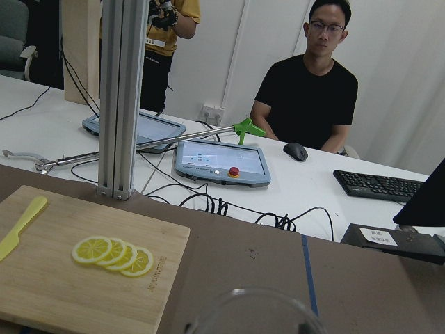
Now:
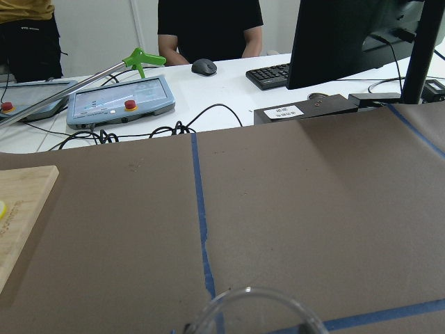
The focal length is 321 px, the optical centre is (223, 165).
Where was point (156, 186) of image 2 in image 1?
[275, 284]
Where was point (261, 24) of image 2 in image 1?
[350, 123]
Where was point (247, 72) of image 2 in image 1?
[335, 171]
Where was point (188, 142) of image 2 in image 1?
[300, 244]
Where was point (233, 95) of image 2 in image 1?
[321, 191]
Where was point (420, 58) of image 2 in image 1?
out of view
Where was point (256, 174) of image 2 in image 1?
[363, 305]
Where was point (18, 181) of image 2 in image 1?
[160, 234]
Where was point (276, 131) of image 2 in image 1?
[379, 262]
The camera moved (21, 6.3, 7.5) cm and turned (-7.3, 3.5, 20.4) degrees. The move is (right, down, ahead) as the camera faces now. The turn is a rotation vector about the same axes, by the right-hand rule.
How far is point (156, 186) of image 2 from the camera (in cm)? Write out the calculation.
In image 1: (275, 284)
Lens distortion: small
Without the rotation = (275, 284) rotated by (7.3, -3.5, -20.4) degrees = (283, 218)
Parallax in x = 283 - 156 = 127 px
Pixels from centre = 283 - 223 = 60 px
Depth = (focal length · move right - pixels from centre · move ahead) / parallax = (321 · 21 - 60 · 7.5) / 127 = (6741 - 450) / 127 = 6291 / 127 = 49.5 cm
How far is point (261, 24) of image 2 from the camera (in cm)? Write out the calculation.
In image 1: (350, 123)
Lens distortion: small
Without the rotation = (350, 123) rotated by (7.3, -3.5, -20.4) degrees = (302, 43)
Parallax in x = 302 - 261 = 41 px
Pixels from centre = 302 - 223 = 79 px
Depth = (focal length · move right - pixels from centre · move ahead) / parallax = (321 · 21 - 79 · 7.5) / 41 = (6741 - 592.5) / 41 = 6148.5 / 41 = 150.0 cm
